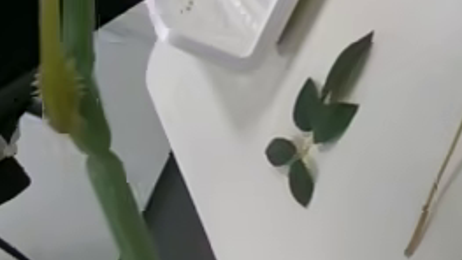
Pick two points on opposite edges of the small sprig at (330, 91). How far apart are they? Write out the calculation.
True size: about 13.5 cm
Endpoints: (288, 173), (358, 39)
Apparent size = sqrt((358 - 288)^2 + (173 - 39)^2) = 151 px
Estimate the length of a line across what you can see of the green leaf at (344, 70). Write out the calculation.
True size: about 5.8 cm
Endpoints: (330, 99), (361, 38)
Apparent size = sqrt((361 - 330)^2 + (99 - 38)^2) = 68 px
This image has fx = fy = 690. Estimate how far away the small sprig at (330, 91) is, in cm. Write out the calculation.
Distance = focal length * true size / apparent size = 690 * 13.5 / 151 = 61.7 cm
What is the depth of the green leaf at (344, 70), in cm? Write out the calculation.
Distance = focal length * true size / apparent size = 690 * 5.8 / 68 = 58.9 cm
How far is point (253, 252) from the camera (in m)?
0.673
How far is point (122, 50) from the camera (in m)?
2.616
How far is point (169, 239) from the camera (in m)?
2.889
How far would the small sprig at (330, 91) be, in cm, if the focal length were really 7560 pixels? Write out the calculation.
Distance = focal length * true size / apparent size = 7560 * 13.5 / 151 = 675.9 cm
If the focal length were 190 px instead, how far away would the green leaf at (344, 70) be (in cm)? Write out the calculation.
Distance = focal length * true size / apparent size = 190 * 5.8 / 68 = 16.2 cm
